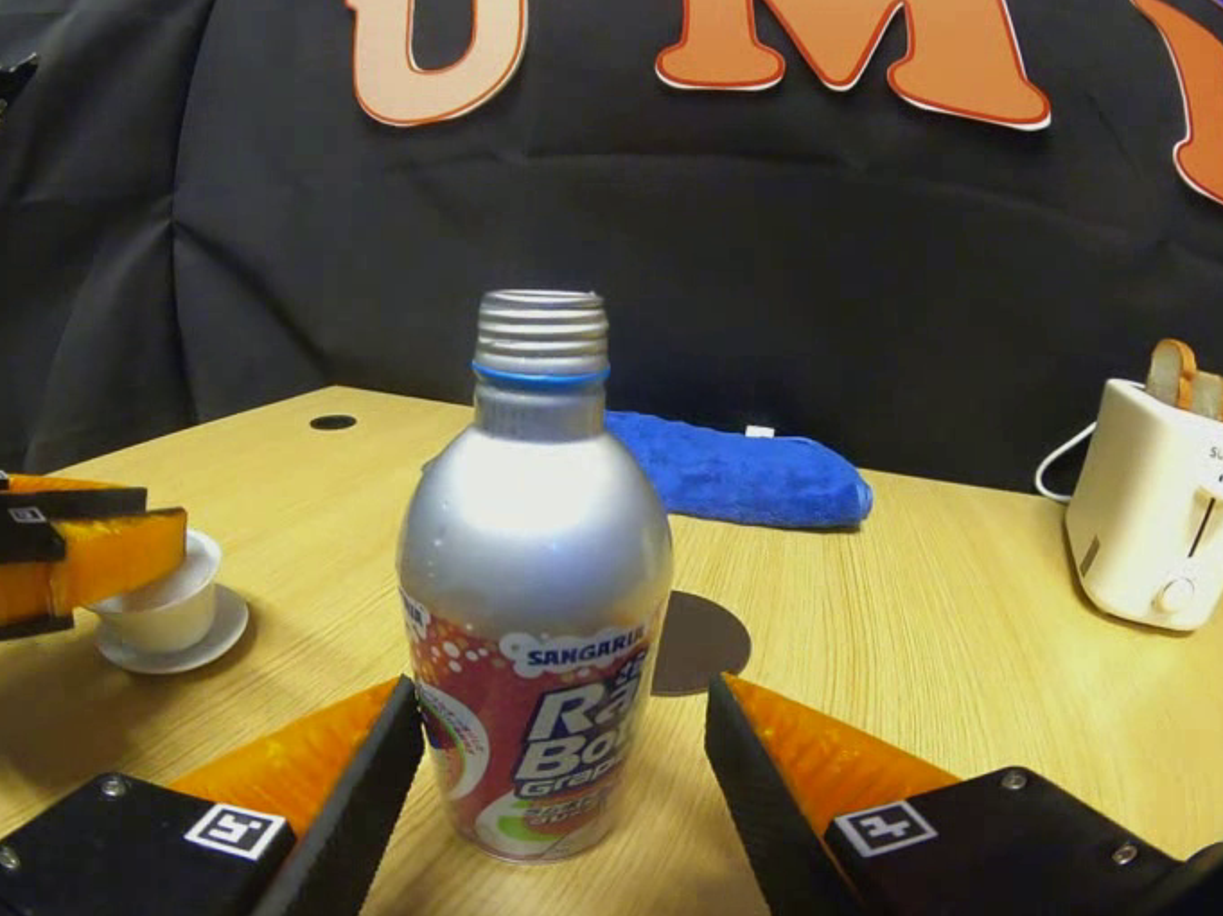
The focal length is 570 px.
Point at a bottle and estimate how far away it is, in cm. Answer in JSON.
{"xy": [532, 568], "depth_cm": 9.1}
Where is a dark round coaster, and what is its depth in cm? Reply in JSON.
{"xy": [708, 640], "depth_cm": 25.3}
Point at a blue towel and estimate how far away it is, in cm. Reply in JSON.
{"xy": [724, 475], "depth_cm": 38.9}
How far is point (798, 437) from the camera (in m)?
0.453
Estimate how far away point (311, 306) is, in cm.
66.1
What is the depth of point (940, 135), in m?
0.302
